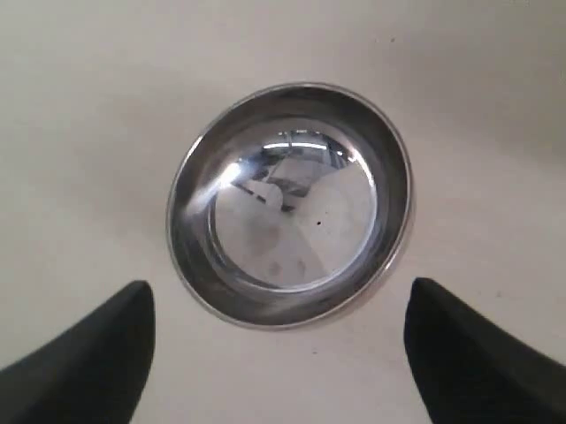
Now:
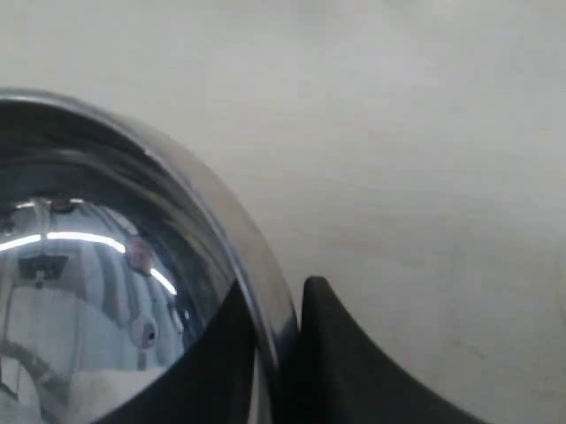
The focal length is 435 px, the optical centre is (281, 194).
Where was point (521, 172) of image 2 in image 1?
out of view
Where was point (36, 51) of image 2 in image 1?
[508, 228]
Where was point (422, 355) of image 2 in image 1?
out of view
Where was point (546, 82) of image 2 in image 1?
out of view
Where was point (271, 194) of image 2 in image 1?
out of view
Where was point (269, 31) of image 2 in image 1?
out of view
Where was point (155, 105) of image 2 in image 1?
out of view
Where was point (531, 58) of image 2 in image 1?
out of view
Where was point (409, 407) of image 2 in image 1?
on the gripper
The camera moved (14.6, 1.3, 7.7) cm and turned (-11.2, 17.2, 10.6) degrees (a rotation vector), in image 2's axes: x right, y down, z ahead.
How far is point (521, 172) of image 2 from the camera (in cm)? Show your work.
In image 1: out of view, so can't triangulate
Depth: about 14.6 cm
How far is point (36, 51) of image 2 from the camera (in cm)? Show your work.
In image 1: (508, 228)
Lens distortion: small
Corrected for the turn = (508, 228) rotated by (11.2, -17.2, -10.6) degrees = (357, 116)
Disparity in x = 357 - 36 = 321 px
Pixels from centre = 357 - 281 = 76 px
Depth = (focal length * move right - pixels from centre * move ahead) / disparity = (435 * 14.6 - 76 * 7.7) / 321 = (6351 - 585.2) / 321 = 5765.8 / 321 = 18.0 cm
